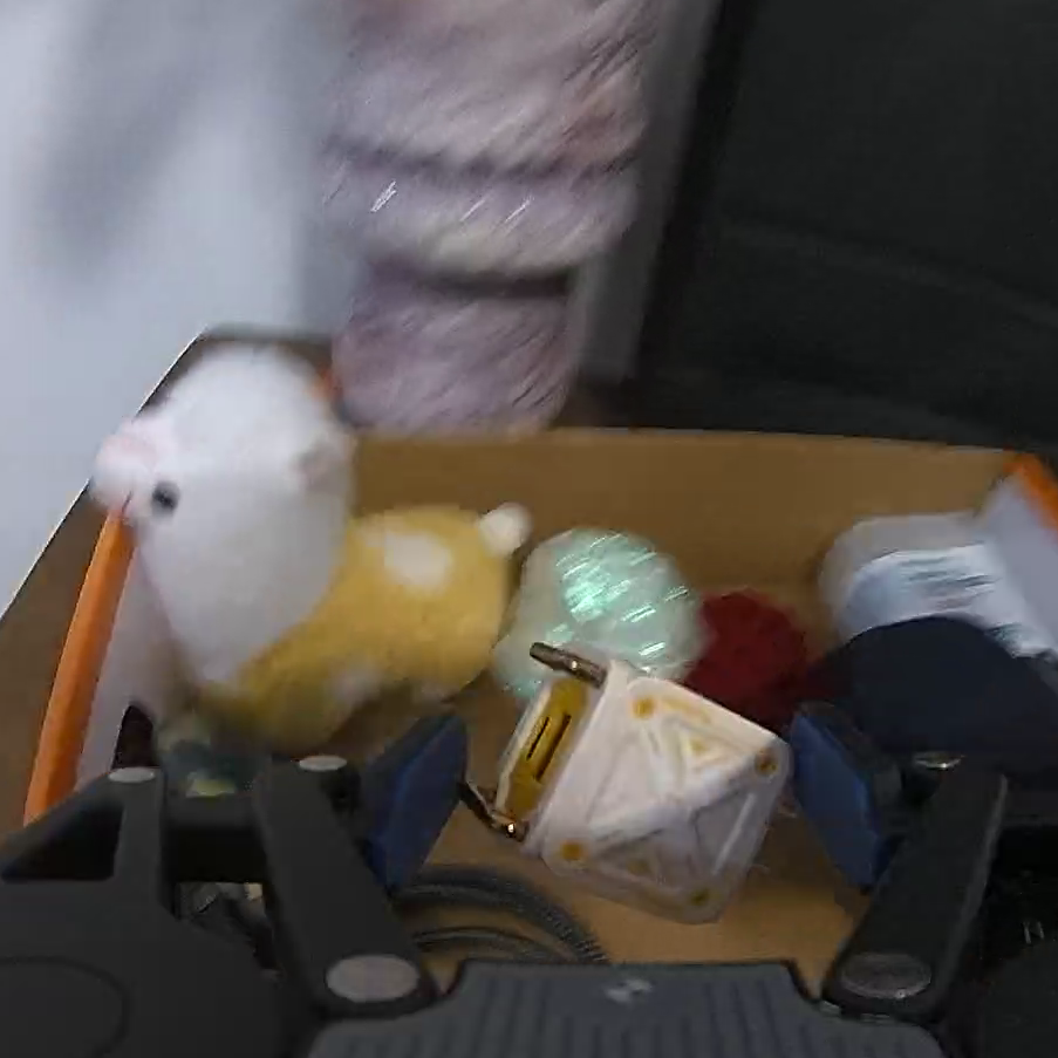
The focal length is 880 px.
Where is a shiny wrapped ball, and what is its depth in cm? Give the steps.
Position in the image: (613, 596)
Edges: (506, 626), (693, 592)
Size in the image = √((693 - 506)² + (626 - 592)²) = 190 px
Physical size ≈ 5.7 cm
Distance from the camera = focal length × physical size / size in the image = 880 × 5.7 / 190 = 26.4 cm
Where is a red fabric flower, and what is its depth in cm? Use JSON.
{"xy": [753, 649], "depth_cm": 27.6}
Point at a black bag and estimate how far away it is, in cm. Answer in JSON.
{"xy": [988, 110], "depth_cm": 29.0}
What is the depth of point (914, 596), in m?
0.30
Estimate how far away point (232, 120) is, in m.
0.39
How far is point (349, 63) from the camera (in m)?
0.27
